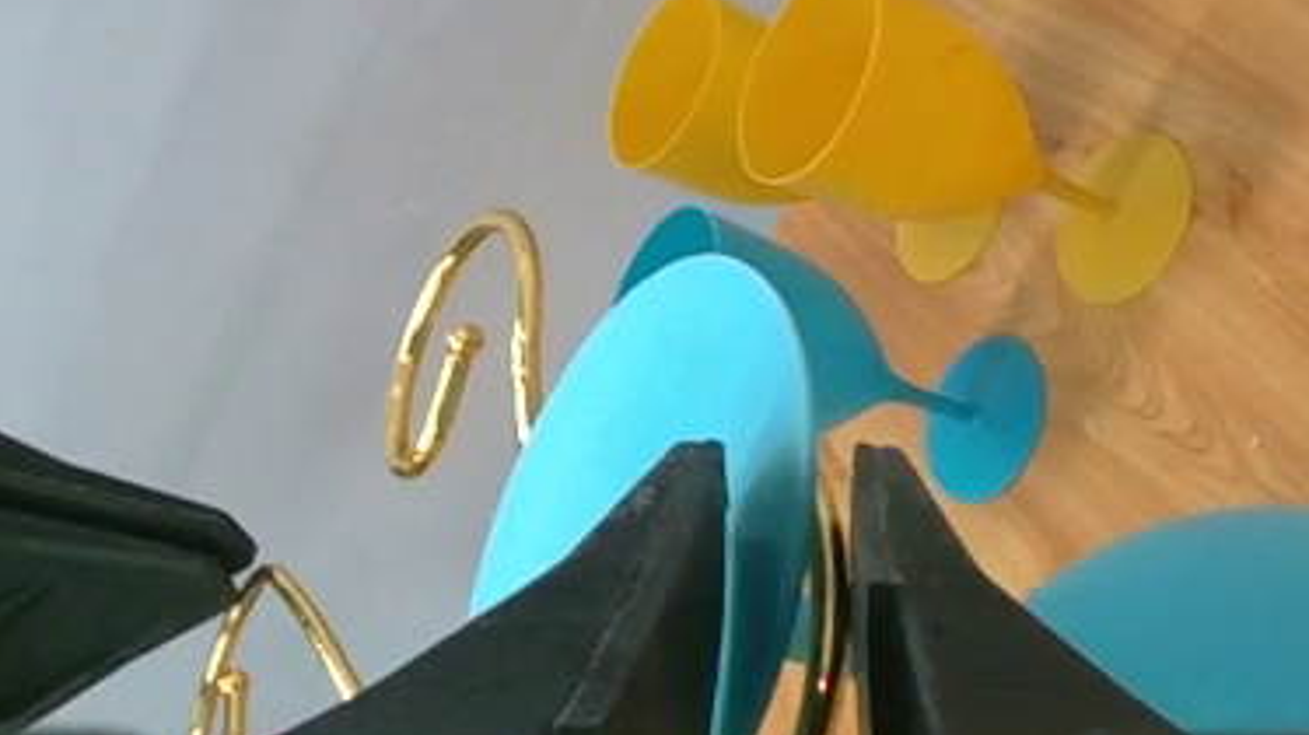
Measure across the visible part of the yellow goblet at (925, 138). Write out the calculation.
Real span ~ 18.4 cm
Edge pixels: (762, 43), (1157, 275)
Span in the image = sqrt((1157 - 762)**2 + (275 - 43)**2) = 458 px
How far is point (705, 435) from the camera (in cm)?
15.9
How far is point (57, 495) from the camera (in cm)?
31.4
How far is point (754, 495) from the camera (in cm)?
14.5
